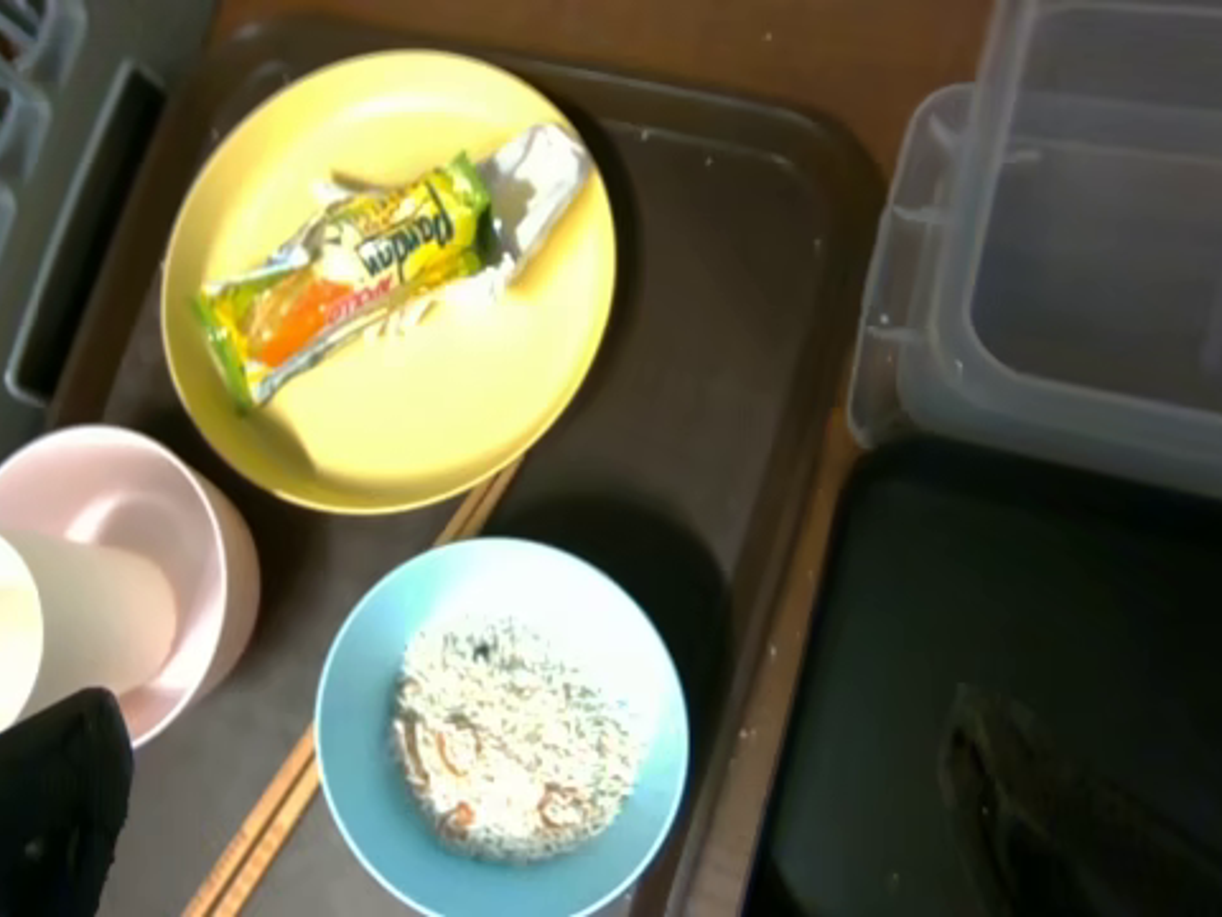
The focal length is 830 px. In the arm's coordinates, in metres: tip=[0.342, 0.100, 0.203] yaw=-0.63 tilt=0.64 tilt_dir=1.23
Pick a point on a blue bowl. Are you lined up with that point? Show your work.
Blue bowl: pixel (523, 582)
Going straight down, the gripper lands at: (636, 661)
Error right in the picture ≈ -0.039 m
Error up in the picture ≈ 0.026 m
Picture right, in the arm's axes = (cos(yaw), sin(yaw)) = (cos(-0.63), sin(-0.63)) = (0.808, -0.589)
Picture up, in the arm's axes = (-sin(yaw), cos(yaw)) = (0.589, 0.808)
Move = error right * picture right + error up * picture up = -0.039 * (0.808, -0.589) + 0.026 * (0.589, 0.808) = (-0.016, 0.044) m
Goal = tip + move = (0.342, 0.100) + (-0.016, 0.044) = (0.326, 0.144) m
Length of the move = sqrt((-0.016)^2 + 0.044^2) = 0.047 m
Lined up (within 0.02 m)? 0.047 >= 0.02, so no
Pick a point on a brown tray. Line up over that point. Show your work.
Brown tray: pixel (665, 475)
Going straight down, the gripper lands at: (636, 661)
Error right in the picture ≈ 0.010 m
Error up in the picture ≈ 0.066 m
Picture right, in the arm's axes = (cos(yaw), sin(yaw)) = (cos(-0.63), sin(-0.63)) = (0.808, -0.589)
Picture up, in the arm's axes = (-sin(yaw), cos(yaw)) = (0.589, 0.808)
Move = error right * picture right + error up * picture up = 0.010 * (0.808, -0.589) + 0.066 * (0.589, 0.808) = (0.047, 0.047) m
Goal = tip + move = (0.342, 0.100) + (0.047, 0.047) = (0.389, 0.147) m
Length of the move = sqrt(0.047^2 + 0.047^2) = 0.066 m
Lined up before the move (within 0.02 m)? 0.066 >= 0.02, so no
